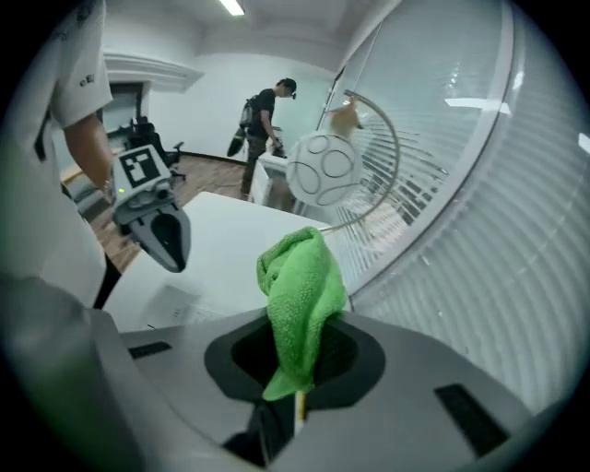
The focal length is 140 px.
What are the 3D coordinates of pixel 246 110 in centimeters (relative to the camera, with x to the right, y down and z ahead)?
(-61.4, -151.0, 127.4)

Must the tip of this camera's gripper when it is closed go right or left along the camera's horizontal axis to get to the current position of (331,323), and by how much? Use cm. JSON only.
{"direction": "right", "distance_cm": 2.6}

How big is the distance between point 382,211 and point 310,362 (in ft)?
1.33

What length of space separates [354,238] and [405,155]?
303 millimetres

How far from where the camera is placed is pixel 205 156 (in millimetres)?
2792

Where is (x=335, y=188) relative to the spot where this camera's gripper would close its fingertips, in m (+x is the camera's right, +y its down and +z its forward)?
(0.061, -0.123, 0.087)

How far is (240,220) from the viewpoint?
18.51 inches

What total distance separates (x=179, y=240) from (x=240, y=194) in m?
2.16

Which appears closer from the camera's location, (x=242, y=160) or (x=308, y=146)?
(x=308, y=146)

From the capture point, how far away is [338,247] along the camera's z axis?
541 millimetres

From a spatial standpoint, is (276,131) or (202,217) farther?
(276,131)

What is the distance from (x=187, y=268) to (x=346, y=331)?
1.210 feet

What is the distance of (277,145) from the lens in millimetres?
1519

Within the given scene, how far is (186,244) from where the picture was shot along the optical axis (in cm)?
18.8

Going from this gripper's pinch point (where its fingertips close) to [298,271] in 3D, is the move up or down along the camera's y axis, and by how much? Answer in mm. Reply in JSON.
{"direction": "up", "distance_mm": 32}

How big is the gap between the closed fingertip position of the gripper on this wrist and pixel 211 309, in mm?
156

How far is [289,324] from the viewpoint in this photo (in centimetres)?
6.7

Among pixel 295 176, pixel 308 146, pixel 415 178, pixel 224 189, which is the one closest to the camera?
pixel 308 146

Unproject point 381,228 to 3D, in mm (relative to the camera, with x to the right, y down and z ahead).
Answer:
(230, -22, 352)

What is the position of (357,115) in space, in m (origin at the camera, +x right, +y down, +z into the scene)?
(0.087, -0.177, 0.158)

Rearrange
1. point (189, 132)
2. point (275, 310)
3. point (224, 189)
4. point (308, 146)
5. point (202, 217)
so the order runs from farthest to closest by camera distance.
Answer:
1. point (189, 132)
2. point (224, 189)
3. point (202, 217)
4. point (308, 146)
5. point (275, 310)

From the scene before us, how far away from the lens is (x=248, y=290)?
305mm

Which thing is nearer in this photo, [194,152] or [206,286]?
[206,286]

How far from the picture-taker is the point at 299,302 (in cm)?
7.2

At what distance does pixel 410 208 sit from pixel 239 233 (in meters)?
0.48

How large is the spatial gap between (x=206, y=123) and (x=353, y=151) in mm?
3899

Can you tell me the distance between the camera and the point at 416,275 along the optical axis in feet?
0.76
